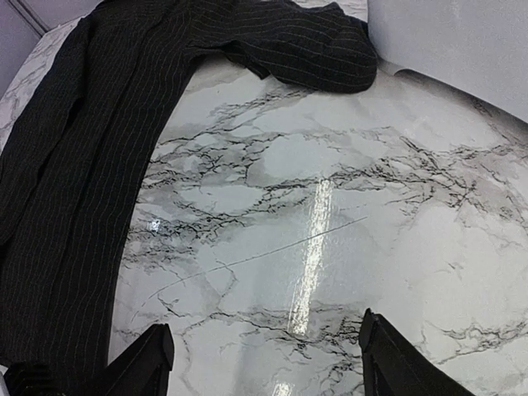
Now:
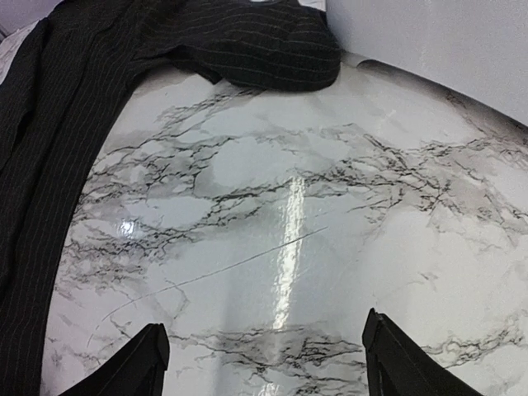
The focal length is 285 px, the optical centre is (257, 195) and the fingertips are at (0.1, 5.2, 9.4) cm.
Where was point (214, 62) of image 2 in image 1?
[263, 59]
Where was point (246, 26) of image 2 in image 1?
[294, 30]
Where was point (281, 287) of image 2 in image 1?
[323, 269]
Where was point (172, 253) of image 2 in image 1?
[223, 236]
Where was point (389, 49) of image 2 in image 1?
[423, 59]
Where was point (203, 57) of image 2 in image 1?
[254, 53]
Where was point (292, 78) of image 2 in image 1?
[332, 80]
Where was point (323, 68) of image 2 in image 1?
[360, 74]
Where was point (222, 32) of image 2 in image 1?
[273, 33]
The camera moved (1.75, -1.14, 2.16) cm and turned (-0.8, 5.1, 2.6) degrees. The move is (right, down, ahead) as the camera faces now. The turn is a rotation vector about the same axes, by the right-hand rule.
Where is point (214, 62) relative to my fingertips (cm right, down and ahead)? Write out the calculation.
In image 1: (263, 59)
Lens distortion: too large to triangulate
Estimated depth ≈ 22.8 cm
Right of the camera ≈ -3.8 cm
Down from the camera ≈ -11.6 cm
From the fingertips = (right, down, depth) - fingertips = (-3.8, -11.6, 22.8) - (0.1, 5.2, 9.4) = (-3.9, -16.8, 13.4) cm
Is that point where the fingertips would close? no
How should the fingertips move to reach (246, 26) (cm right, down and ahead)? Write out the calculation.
In image 1: (294, 30)
Lens distortion: too large to triangulate
Estimated depth ≈ 20.9 cm
Right of the camera ≈ -0.9 cm
Down from the camera ≈ -14.1 cm
From the fingertips = (right, down, depth) - fingertips = (-0.9, -14.1, 20.9) - (0.1, 5.2, 9.4) = (-1.0, -19.3, 11.5) cm
Is that point where the fingertips would close? no
